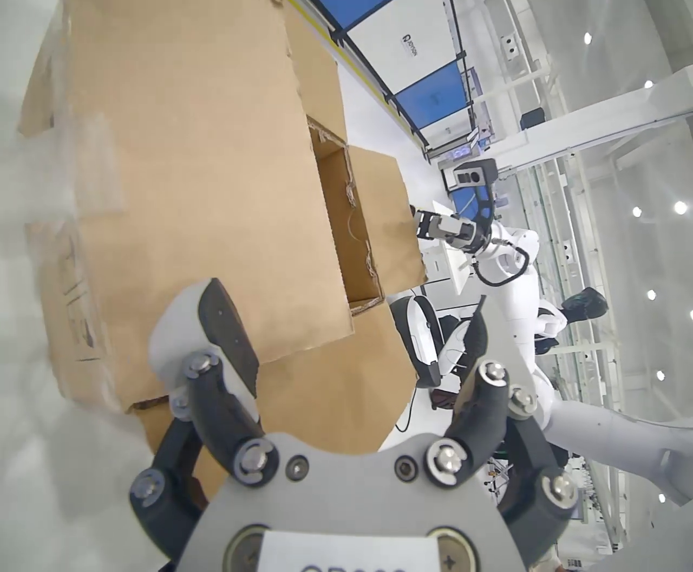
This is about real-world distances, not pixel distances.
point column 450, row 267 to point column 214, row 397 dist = 159.2 centimetres.
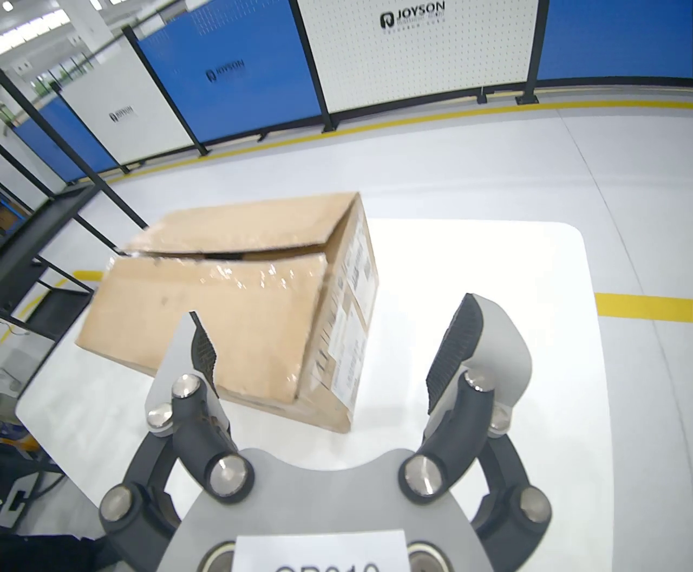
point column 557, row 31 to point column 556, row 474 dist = 239.7 centimetres.
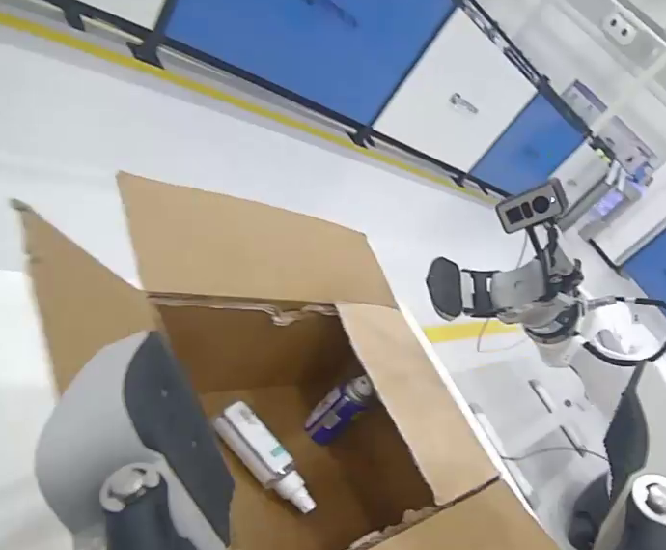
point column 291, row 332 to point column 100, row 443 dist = 41.0 centimetres.
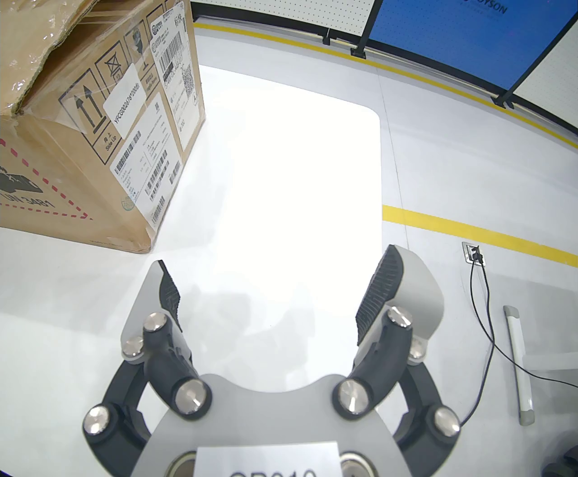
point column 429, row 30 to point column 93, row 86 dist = 254.2 centimetres.
